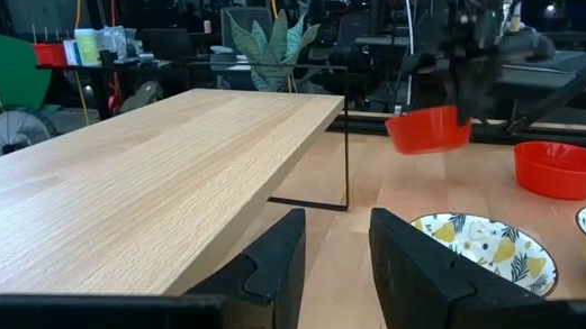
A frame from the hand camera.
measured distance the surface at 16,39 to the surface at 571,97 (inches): 142.9
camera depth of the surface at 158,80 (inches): 126.6
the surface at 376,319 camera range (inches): 12.2
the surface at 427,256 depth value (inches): 2.8
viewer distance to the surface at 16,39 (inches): 115.0
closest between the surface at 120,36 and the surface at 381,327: surface at 381,327
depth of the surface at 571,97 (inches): 25.5
